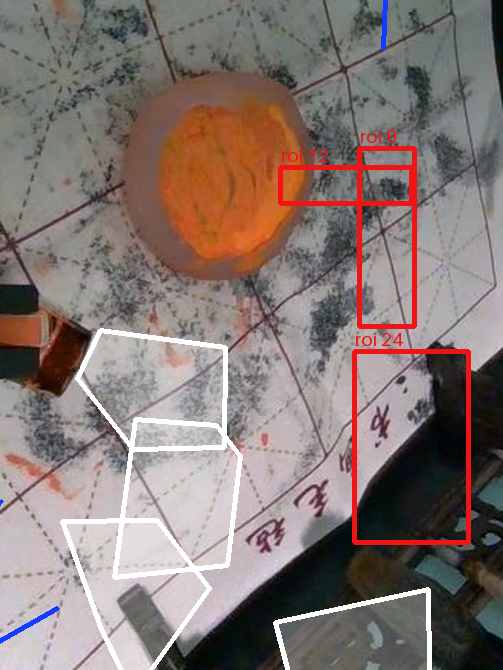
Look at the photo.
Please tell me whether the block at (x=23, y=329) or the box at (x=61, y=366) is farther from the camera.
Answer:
box
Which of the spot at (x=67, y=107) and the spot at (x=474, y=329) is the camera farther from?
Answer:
spot at (x=474, y=329)
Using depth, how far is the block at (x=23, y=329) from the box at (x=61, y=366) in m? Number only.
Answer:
0.078
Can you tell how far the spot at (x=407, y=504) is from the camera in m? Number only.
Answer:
0.438
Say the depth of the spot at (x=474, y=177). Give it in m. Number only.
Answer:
0.409
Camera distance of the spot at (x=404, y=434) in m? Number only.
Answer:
0.420
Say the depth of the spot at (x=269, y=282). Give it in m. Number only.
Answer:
0.319
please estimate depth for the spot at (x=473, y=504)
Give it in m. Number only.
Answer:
0.364
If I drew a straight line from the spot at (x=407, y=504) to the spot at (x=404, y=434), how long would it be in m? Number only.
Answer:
0.055
